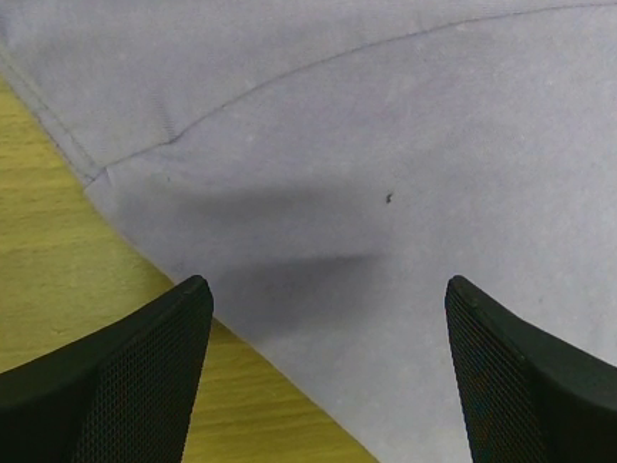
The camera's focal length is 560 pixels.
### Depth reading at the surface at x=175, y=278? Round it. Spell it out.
Seventeen centimetres.

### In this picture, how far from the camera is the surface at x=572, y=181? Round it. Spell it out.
Seventeen centimetres.

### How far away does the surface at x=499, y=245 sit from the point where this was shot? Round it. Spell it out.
Eighteen centimetres.

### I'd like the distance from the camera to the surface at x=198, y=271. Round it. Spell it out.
Seventeen centimetres.

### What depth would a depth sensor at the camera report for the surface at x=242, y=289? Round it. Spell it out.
Seventeen centimetres.

